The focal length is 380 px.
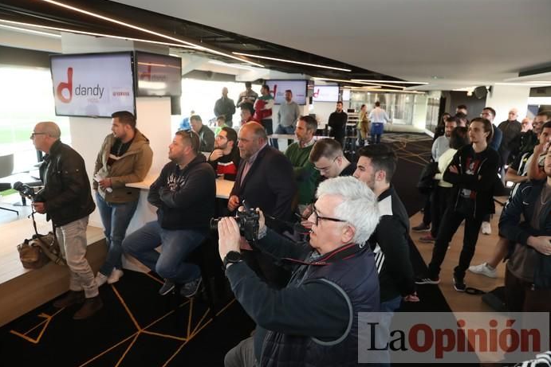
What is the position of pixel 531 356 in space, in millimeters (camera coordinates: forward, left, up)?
(2715, -1811, -1225)

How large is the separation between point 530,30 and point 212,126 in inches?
302

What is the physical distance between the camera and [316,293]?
133cm

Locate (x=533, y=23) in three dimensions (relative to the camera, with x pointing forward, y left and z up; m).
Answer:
(2.53, -1.70, 1.06)

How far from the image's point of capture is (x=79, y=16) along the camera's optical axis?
297cm

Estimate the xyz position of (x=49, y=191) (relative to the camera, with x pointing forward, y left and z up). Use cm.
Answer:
(323, 190, -7)

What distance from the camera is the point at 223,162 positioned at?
4.55 meters

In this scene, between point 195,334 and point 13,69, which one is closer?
point 195,334

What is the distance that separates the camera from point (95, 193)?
4358mm

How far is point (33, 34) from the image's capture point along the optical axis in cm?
649

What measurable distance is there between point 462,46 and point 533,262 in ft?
7.86

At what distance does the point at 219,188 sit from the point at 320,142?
4.57 ft

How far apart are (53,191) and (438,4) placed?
10.3 ft

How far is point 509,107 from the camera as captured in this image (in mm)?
10231

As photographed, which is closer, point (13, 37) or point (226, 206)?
point (226, 206)

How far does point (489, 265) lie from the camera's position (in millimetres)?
4223

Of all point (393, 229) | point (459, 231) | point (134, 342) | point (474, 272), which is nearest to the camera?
point (393, 229)

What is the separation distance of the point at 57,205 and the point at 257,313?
2511mm

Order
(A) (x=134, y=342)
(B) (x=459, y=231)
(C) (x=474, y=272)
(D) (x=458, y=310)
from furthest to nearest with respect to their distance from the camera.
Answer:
(B) (x=459, y=231), (C) (x=474, y=272), (D) (x=458, y=310), (A) (x=134, y=342)

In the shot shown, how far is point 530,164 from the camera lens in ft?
10.4

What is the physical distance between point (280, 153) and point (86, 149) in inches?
108

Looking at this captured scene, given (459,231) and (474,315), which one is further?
(459,231)

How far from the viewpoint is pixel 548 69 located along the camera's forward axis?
5507mm
